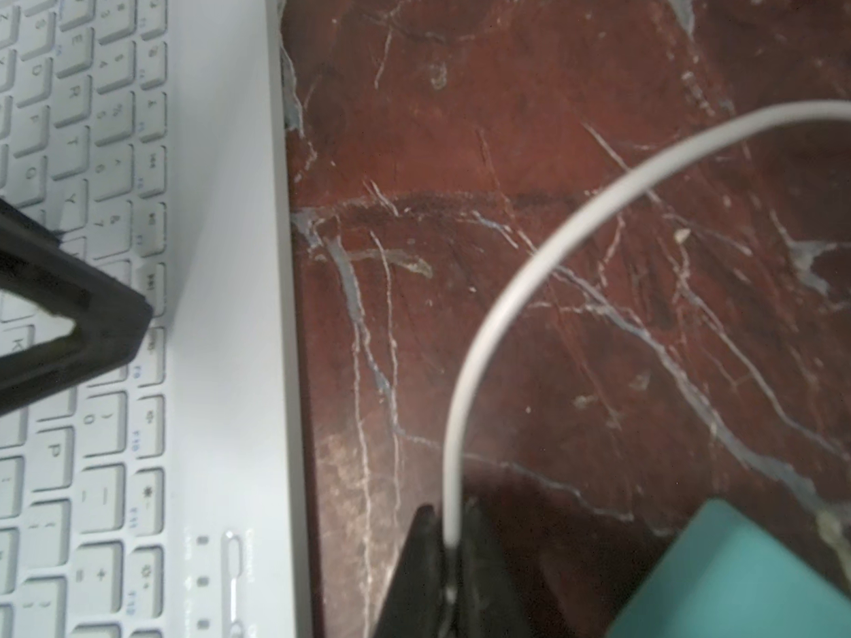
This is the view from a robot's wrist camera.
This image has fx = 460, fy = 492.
Wrist image vertical direction from the tool axis for the white keyboard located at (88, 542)	Down
sideways offset of the white keyboard from fingertips	Left by 0.091m
the teal charger located at (732, 613) lateral offset relative to the gripper	Right by 0.041m
the white keyboard along-axis distance ahead of gripper	0.011m
